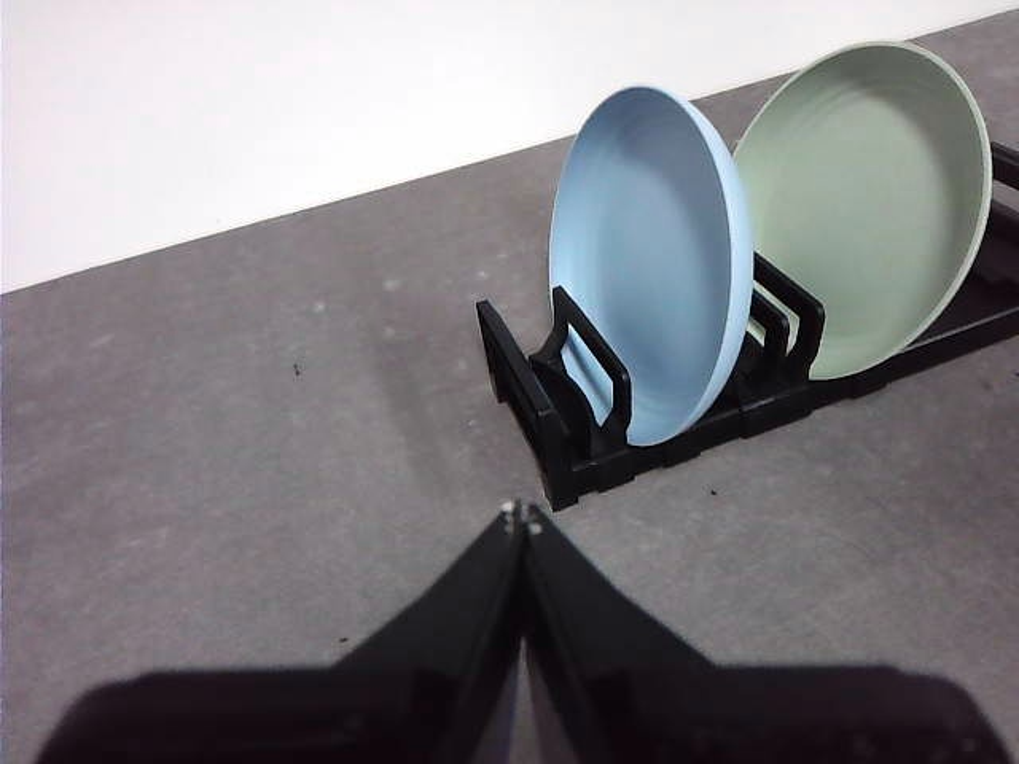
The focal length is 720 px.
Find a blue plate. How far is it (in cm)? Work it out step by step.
Location: (653, 237)
Edge pixels: (651, 88), (651, 444)
Apparent size = 444 − 88 = 356 px
Real size ≈ 18.9 cm
Distance from the camera = focal length × real size ÷ apparent size = 720 × 18.9 ÷ 356 = 38.2 cm
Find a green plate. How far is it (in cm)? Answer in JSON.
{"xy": [865, 159], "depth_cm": 43.1}
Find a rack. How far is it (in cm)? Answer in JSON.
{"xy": [581, 454], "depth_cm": 41.5}
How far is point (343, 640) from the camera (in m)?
0.373
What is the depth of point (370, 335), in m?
0.567
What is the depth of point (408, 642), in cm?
8.4
